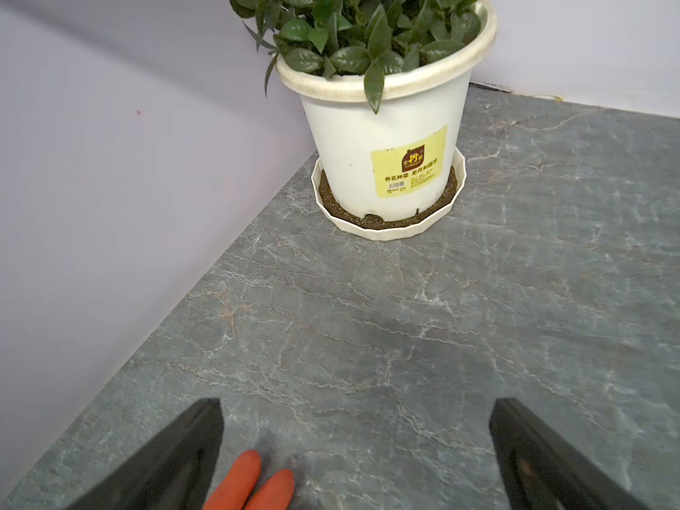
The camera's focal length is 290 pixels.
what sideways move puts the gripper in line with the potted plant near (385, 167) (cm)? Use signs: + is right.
2.9
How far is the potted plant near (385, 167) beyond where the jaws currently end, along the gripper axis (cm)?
17.2
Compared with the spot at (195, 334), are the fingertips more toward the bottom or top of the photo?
bottom
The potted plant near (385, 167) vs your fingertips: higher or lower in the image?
higher
